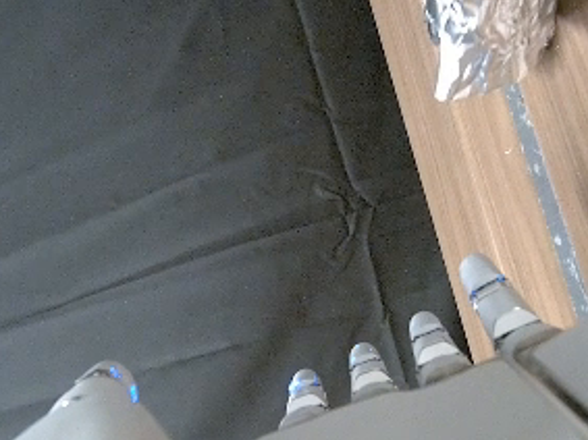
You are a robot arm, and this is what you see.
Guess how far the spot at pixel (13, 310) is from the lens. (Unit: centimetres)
55.4 centimetres
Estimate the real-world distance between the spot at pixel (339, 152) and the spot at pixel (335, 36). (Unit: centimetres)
13.3 centimetres
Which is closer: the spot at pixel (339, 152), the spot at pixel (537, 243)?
the spot at pixel (537, 243)
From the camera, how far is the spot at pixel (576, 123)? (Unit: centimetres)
21.1 centimetres
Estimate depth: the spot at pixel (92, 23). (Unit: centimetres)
63.4 centimetres
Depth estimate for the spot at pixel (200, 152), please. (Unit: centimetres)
56.9 centimetres
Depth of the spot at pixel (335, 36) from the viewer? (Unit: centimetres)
58.7 centimetres
